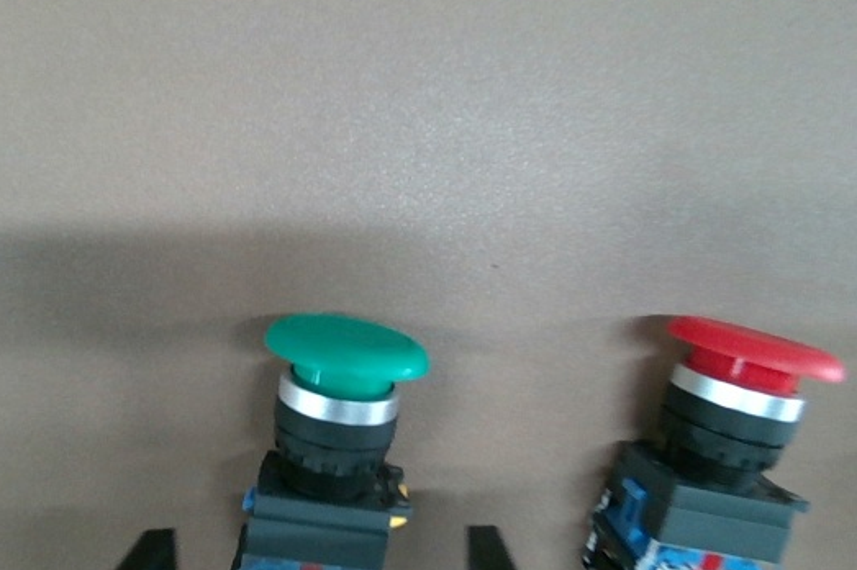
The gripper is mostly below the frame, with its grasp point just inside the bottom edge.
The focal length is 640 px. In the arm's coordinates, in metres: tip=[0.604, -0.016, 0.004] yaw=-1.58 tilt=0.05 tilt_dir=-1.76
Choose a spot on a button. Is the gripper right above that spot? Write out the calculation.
Button: pixel (335, 465)
Going straight down, the gripper lands at: (320, 549)
Offset right in the image ≈ 0.004 m
Offset up in the image ≈ 0.028 m
Image right, in the arm's axes = (cos(yaw), sin(yaw)) = (cos(-1.58), sin(-1.58)) = (-0.009, -1.000)
Image up, in the arm's axes = (-sin(yaw), cos(yaw)) = (1.000, -0.009)
Move = offset right × image right + offset up × image up = 0.004 × (-0.009, -1.000) + 0.028 × (1.000, -0.009) = (0.028, -0.004) m
Goal = tip + move = (0.604, -0.016) + (0.028, -0.004) = (0.632, -0.020) m
Length of the move = √(0.028² + (-0.004)²) = 0.028 m
Lined up (within 0.02 m)? 0.028 ≥ 0.02, so no
